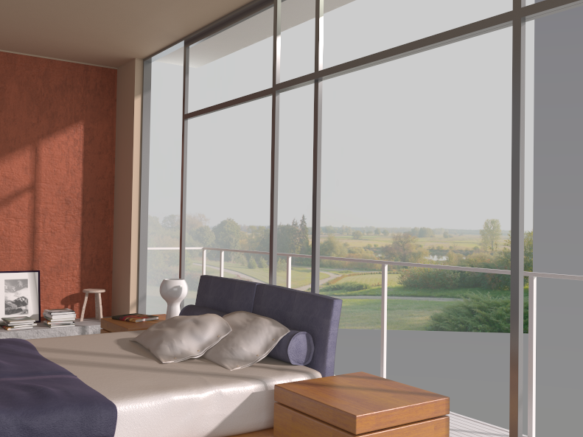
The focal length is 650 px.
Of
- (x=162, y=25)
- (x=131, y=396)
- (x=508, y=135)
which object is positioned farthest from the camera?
(x=508, y=135)

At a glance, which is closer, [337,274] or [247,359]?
[247,359]

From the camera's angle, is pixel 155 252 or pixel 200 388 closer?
pixel 200 388

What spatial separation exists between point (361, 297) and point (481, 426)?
19.6 meters

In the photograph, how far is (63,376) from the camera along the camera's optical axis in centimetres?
324

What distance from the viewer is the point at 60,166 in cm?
730

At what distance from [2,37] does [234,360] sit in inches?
181

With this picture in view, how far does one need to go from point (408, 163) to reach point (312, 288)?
19.6 m

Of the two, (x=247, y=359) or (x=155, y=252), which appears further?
(x=155, y=252)

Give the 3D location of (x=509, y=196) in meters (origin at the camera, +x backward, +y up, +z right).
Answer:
(-23.25, 0.79, 7.82)

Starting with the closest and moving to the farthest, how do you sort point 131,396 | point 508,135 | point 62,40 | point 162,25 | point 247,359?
point 131,396 → point 247,359 → point 162,25 → point 62,40 → point 508,135

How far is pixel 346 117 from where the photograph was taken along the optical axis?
78.3 ft

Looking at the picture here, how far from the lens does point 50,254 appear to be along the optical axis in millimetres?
7238

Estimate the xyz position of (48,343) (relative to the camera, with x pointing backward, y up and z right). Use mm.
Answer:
(-4213, -798, -1549)

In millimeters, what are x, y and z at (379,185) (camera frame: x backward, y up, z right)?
(-23708, 1208, 3195)

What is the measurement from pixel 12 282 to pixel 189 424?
465 cm

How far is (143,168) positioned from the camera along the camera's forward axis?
720cm

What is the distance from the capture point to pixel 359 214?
2376 centimetres

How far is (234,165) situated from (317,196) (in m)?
19.9

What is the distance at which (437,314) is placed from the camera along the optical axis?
76.9 feet

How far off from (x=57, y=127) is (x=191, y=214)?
17144mm

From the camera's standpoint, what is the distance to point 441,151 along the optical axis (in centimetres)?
2351

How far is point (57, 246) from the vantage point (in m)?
7.28
